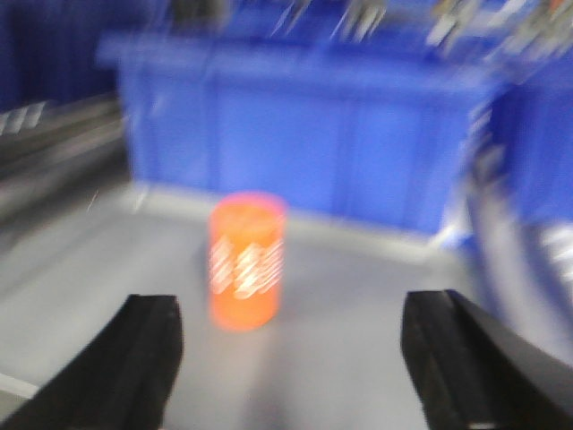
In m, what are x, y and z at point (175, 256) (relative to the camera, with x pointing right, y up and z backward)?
(-0.090, -0.046, -0.359)

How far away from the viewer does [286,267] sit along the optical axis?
0.36 meters

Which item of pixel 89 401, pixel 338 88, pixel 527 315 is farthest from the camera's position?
pixel 338 88

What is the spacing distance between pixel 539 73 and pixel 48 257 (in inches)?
19.26

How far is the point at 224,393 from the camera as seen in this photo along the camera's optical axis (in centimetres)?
24.6

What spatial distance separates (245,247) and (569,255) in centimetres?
34.6

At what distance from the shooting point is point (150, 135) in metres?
0.43

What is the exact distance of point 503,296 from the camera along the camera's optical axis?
1.068 feet

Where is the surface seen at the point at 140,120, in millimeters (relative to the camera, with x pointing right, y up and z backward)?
(-139, 76, -425)

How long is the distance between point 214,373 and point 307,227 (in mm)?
183

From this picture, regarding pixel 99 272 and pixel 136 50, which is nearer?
pixel 99 272

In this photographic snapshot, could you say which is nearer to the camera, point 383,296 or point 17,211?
point 383,296

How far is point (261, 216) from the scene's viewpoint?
0.27 meters

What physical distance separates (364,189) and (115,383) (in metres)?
0.34

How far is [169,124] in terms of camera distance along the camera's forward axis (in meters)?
0.42

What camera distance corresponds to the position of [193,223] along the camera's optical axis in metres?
0.41

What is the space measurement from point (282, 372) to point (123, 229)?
20.4 cm

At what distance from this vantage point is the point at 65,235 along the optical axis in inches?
14.61

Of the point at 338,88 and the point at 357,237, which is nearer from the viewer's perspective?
the point at 338,88

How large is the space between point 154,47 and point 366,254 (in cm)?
25.5

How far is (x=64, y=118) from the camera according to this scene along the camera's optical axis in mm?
583

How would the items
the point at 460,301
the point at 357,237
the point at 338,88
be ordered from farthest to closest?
the point at 357,237 → the point at 338,88 → the point at 460,301

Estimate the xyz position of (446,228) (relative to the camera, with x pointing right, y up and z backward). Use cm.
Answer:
(14.5, -2.6, -40.3)
